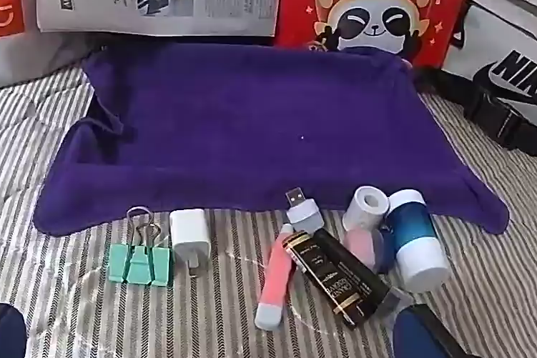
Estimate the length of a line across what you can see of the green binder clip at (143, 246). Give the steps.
True size ~ 3.9 cm
Edges: (112, 244), (168, 248)
Size in pixels = sqrt((168 - 112)**2 + (248 - 244)**2) = 56 px
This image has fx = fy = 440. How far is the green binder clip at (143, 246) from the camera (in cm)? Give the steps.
Depth = focal length * true size / size in pixels = 440 * 3.9 / 56 = 30.6 cm
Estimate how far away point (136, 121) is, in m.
0.414
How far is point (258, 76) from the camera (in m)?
0.472
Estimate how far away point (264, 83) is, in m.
0.471
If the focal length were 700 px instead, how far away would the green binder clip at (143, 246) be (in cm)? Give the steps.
Depth = focal length * true size / size in pixels = 700 * 3.9 / 56 = 48.8 cm
